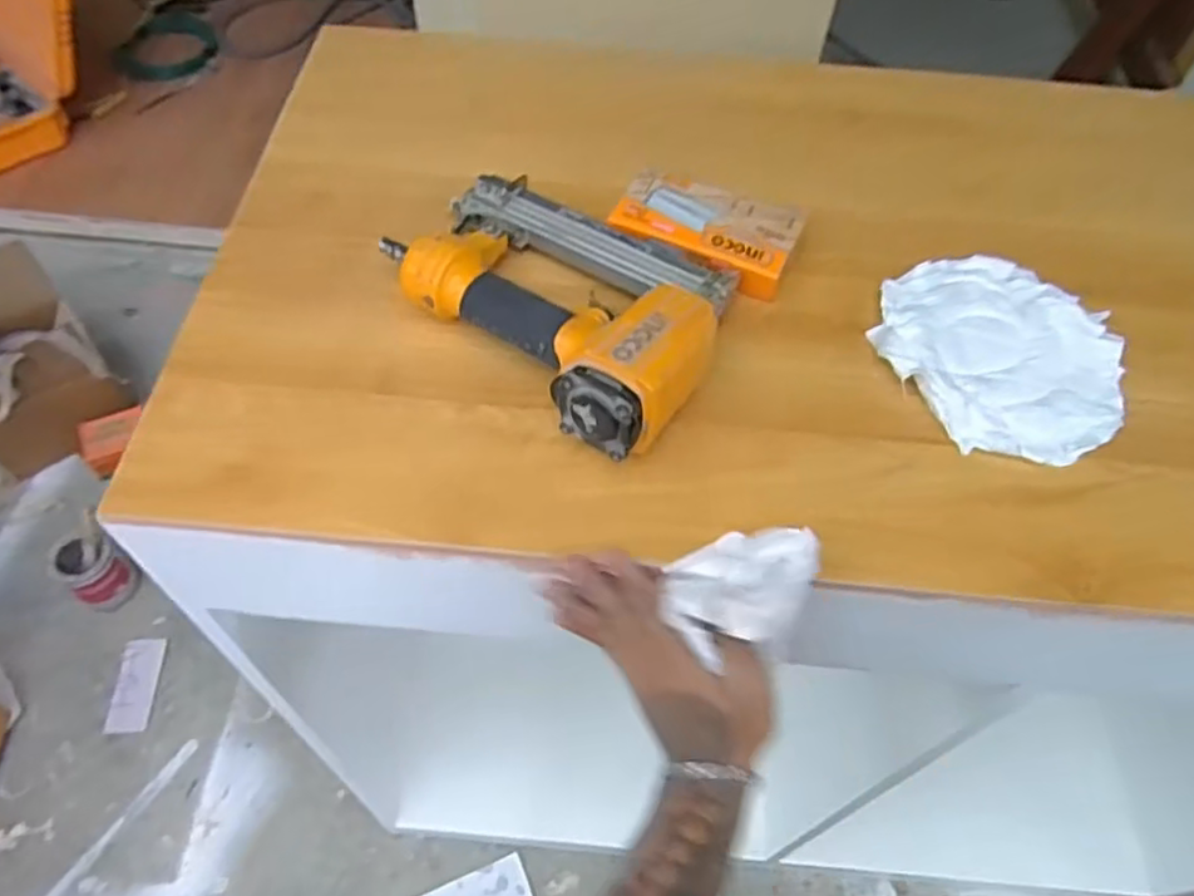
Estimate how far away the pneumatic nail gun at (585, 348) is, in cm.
51.8
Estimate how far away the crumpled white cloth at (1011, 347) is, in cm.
54.1
